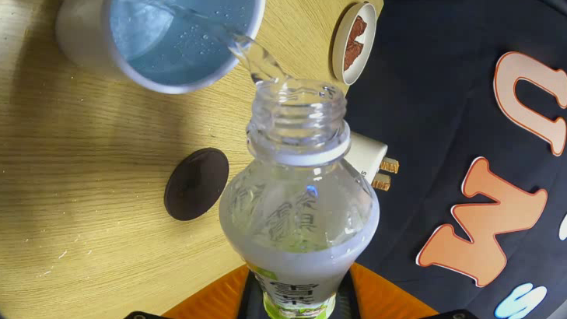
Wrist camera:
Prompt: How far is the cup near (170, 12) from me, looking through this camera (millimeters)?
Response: about 137 millimeters

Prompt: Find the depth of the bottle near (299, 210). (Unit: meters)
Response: about 0.08 meters

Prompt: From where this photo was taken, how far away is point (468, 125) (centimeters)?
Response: about 53 centimeters

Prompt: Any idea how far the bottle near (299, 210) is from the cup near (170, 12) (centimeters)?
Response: about 17 centimeters

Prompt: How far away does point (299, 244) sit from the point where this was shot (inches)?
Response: about 3 inches

